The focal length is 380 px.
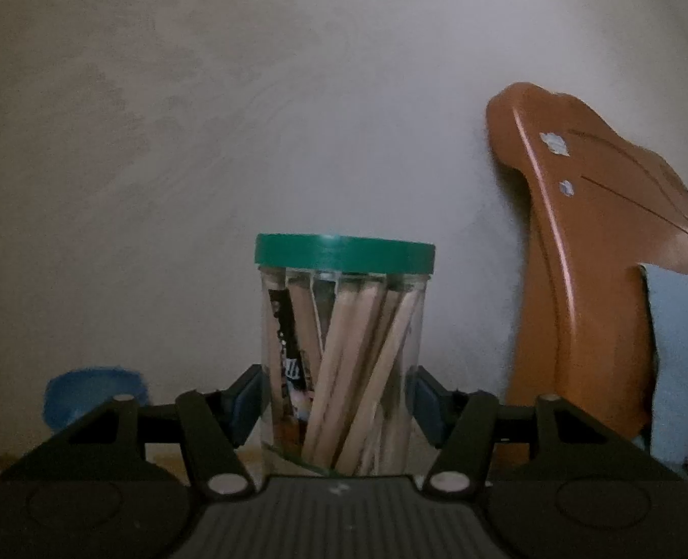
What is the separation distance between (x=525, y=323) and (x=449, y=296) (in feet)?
0.380

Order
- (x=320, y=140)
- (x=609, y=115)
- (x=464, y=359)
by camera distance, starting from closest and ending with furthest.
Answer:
(x=320, y=140) → (x=464, y=359) → (x=609, y=115)

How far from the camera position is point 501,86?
52.3cm

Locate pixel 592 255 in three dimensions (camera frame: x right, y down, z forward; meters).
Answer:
(0.342, -0.034, 0.439)

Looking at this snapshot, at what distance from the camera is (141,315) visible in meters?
0.368

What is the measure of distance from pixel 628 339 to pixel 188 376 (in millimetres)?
629

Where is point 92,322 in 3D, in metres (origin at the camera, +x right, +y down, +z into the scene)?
(-0.274, 0.046, 0.345)

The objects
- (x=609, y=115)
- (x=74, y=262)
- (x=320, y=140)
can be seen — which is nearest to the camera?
(x=74, y=262)

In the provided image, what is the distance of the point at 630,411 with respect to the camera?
475 mm

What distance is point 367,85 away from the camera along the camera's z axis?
0.439 meters

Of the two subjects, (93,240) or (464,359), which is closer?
(93,240)

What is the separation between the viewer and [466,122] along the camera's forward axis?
50.3cm

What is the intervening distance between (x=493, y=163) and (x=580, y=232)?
0.567 ft

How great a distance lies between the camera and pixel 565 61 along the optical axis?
587 millimetres

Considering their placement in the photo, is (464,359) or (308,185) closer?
(308,185)

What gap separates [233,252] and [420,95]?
32.4 cm

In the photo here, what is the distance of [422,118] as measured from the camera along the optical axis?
47.5 centimetres

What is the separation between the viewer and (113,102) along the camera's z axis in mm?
325

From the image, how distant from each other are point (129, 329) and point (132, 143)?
20.3 cm

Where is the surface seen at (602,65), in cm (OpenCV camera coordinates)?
(63.3, -52.4, 65.3)

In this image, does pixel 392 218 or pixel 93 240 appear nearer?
pixel 93 240

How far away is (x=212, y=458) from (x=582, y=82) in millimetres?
899

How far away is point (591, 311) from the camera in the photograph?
417mm
